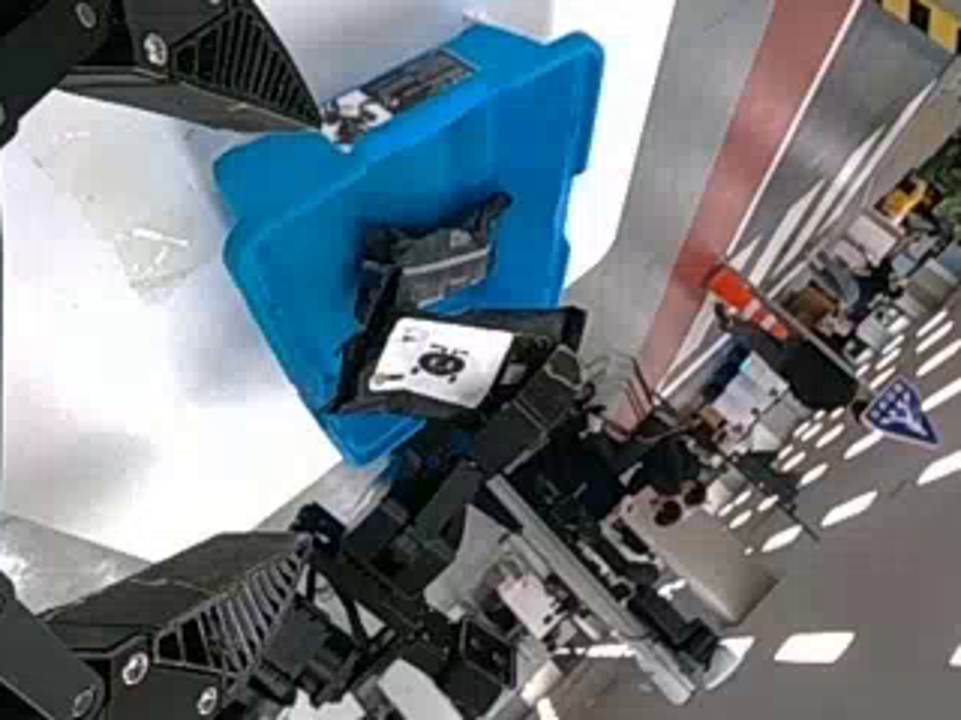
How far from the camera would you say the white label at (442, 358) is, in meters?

I'd estimate 0.341 meters.

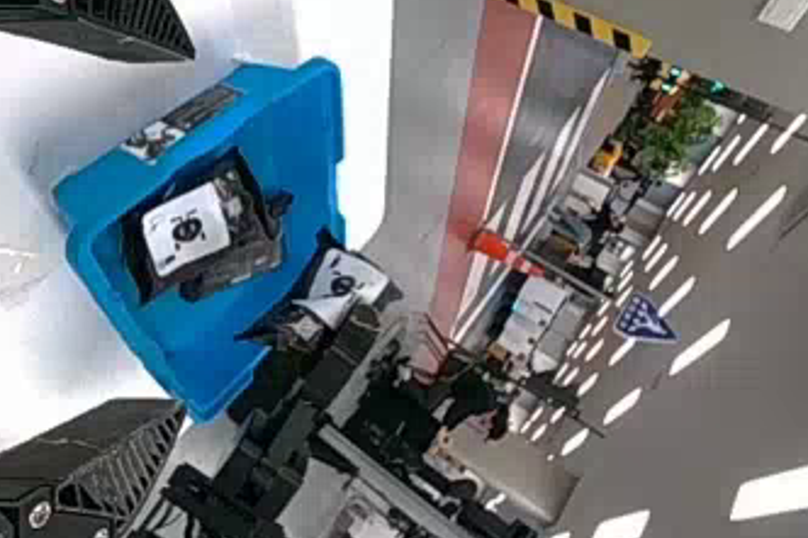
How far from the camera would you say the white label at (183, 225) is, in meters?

I'd estimate 0.404 meters.

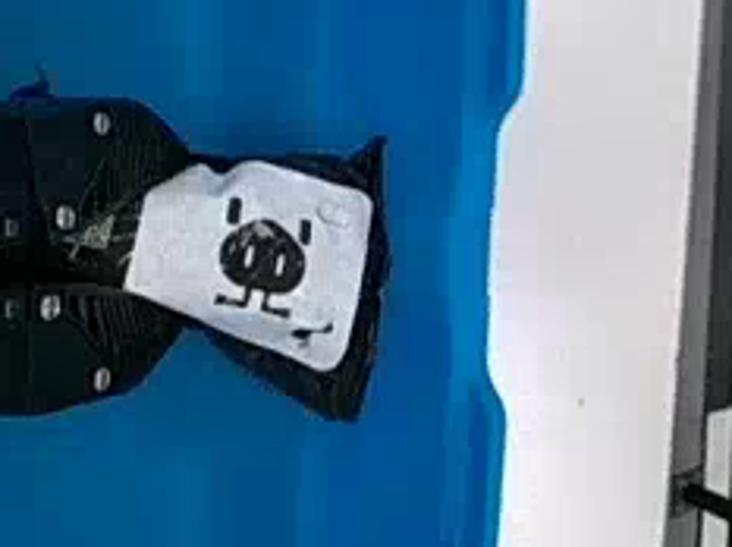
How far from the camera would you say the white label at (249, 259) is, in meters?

I'd estimate 0.178 meters.

